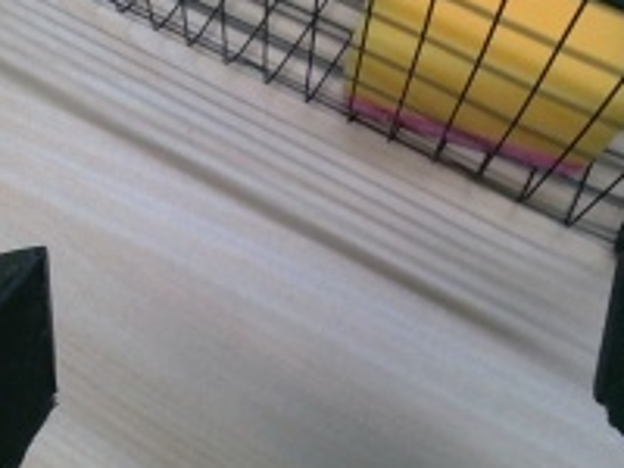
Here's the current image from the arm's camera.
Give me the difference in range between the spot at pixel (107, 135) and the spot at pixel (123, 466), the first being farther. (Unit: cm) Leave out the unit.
3.4
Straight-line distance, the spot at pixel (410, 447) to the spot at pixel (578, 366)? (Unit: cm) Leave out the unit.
4.7
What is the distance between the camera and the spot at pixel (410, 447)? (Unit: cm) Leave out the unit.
16.1
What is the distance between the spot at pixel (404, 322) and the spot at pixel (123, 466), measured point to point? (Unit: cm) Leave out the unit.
7.6
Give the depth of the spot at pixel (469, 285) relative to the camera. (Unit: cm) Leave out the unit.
17.8
